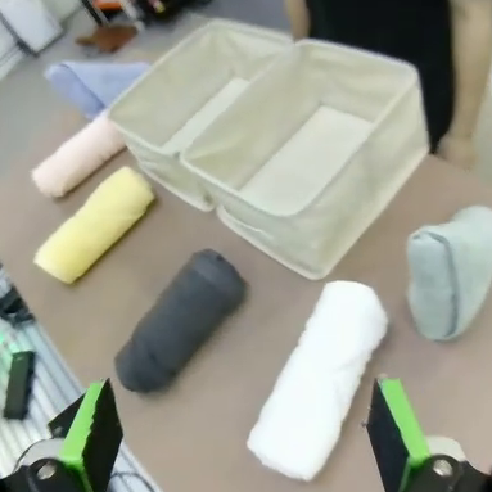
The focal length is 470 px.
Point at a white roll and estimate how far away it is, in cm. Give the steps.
Position in the image: (321, 377)
Edge pixels: (277, 470), (366, 285)
Apparent size = √((366 - 277)² + (470 - 285)²) = 205 px
Physical size ≈ 21.9 cm
Depth = focal length · physical size / apparent size = 470 · 21.9 / 205 = 50.2 cm
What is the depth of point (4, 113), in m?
3.240
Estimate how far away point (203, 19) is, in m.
2.832
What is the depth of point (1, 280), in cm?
104.7
